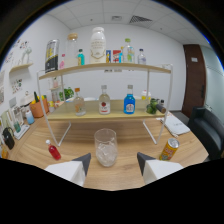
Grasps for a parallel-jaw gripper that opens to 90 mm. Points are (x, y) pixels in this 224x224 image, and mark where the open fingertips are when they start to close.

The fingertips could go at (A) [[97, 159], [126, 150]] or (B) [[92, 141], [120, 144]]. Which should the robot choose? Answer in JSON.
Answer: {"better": "B", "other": "misses"}

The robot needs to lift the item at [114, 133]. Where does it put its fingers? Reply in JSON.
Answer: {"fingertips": [[91, 144], [119, 141]]}

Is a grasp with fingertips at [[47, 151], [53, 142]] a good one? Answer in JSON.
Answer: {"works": true}

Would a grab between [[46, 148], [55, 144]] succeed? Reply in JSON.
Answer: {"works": true}

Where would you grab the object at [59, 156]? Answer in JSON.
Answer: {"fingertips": [[46, 149], [56, 145]]}

